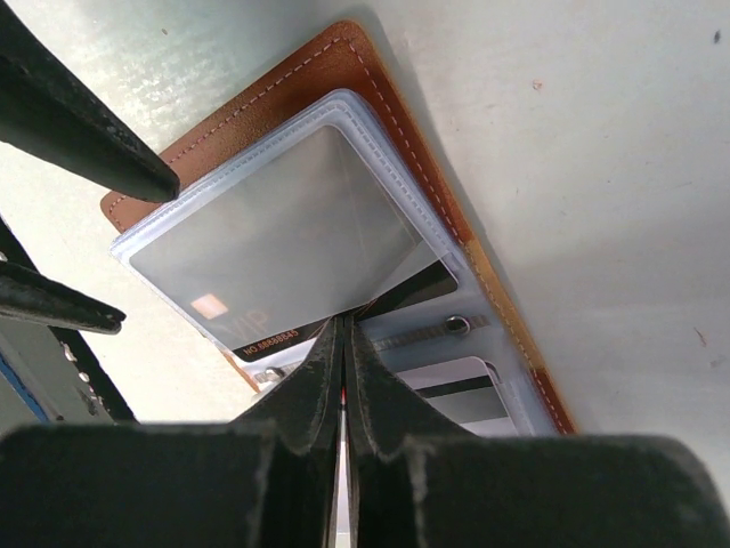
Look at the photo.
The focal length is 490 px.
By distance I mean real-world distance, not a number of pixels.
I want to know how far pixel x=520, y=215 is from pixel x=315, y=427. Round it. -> Roughly 7 cm.
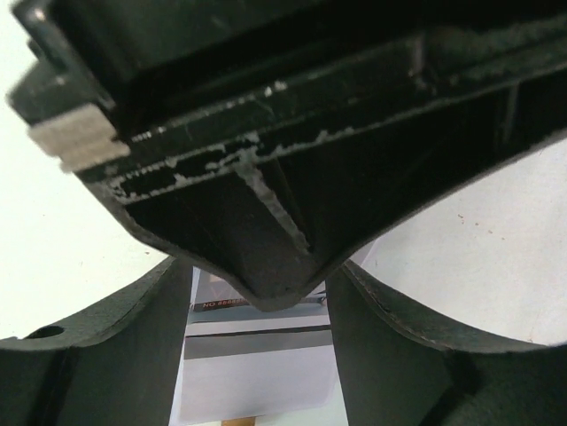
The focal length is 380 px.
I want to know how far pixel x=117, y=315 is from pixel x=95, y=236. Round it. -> Roughly 9 cm.
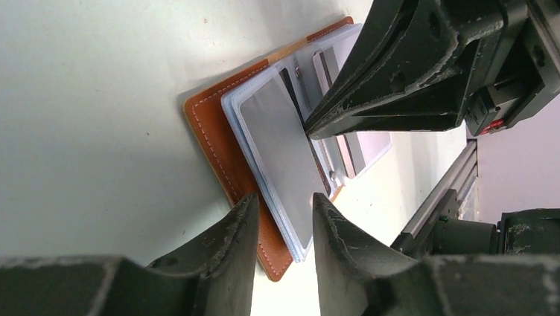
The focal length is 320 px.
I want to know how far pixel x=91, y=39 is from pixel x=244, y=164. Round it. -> Roughly 8 cm.
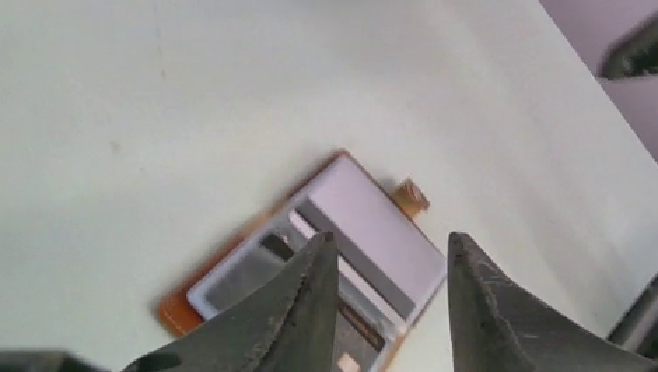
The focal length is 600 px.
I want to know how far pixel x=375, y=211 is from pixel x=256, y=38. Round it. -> Roughly 14 cm.
